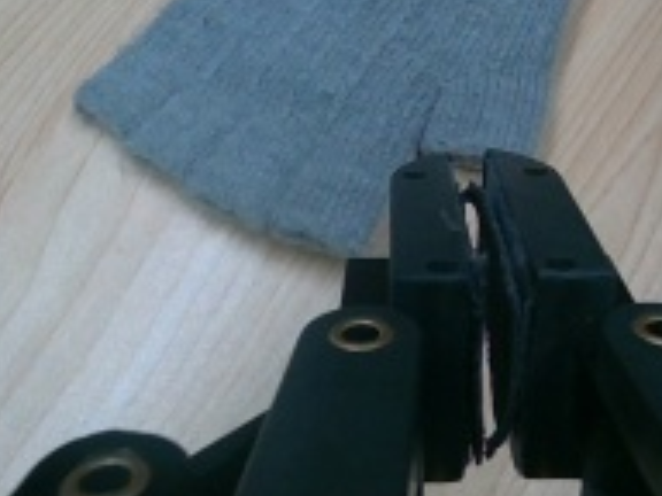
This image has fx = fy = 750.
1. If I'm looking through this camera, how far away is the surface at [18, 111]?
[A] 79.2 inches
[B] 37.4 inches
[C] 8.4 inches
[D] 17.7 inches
C
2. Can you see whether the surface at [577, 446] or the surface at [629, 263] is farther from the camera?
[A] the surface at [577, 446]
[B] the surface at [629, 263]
B
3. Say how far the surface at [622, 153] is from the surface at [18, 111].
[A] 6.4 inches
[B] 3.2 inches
A
